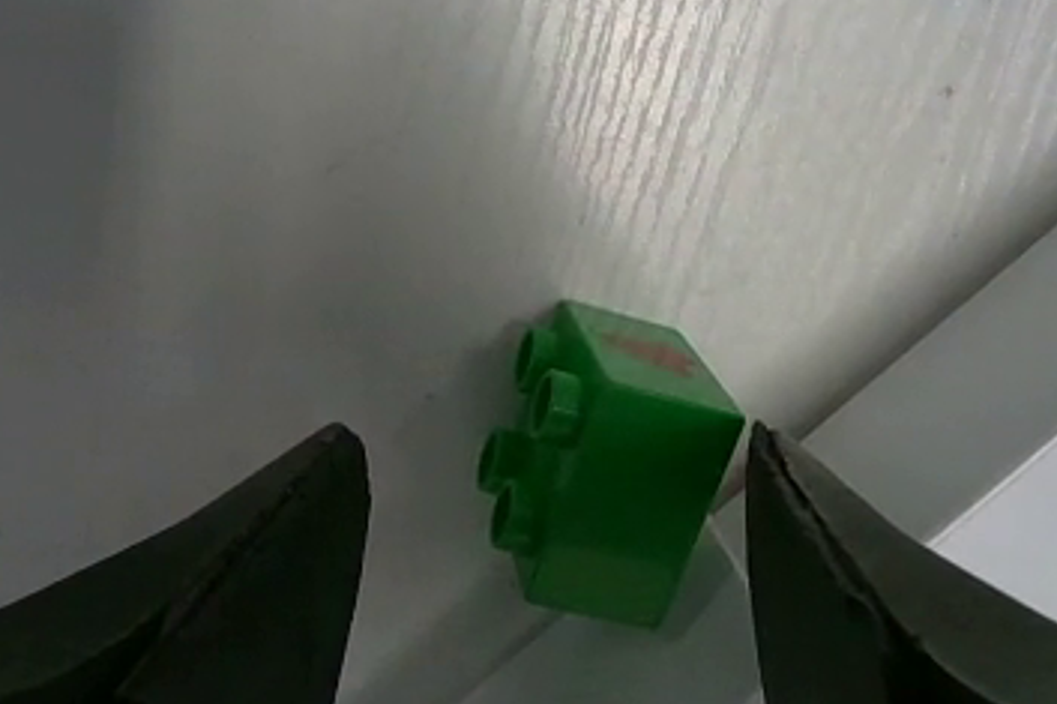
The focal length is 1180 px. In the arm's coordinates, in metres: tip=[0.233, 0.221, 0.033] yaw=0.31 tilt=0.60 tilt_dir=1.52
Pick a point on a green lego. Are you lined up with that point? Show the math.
Green lego: pixel (606, 477)
Going straight down, the gripper lands at: (553, 453)
Offset right in the picture ≈ 0.005 m
Offset up in the picture ≈ -0.001 m
Picture right, in the arm's axes = (cos(yaw), sin(yaw)) = (cos(0.31), sin(0.31)) = (0.952, 0.305)
Picture up, in the arm's axes = (-sin(yaw), cos(yaw)) = (-0.305, 0.952)
Move = offset right * picture right + offset up * picture up = 0.005 * (0.952, 0.305) + (-0.001) * (-0.305, 0.952) = (0.005, 0.001) m
Goal = tip + move = (0.233, 0.221) + (0.005, 0.001) = (0.238, 0.222) m
Length of the move = sqrt(0.005^2 + 0.001^2) = 0.005 m
Lined up (within 0.02 m)? 0.005 < 0.02, so yes
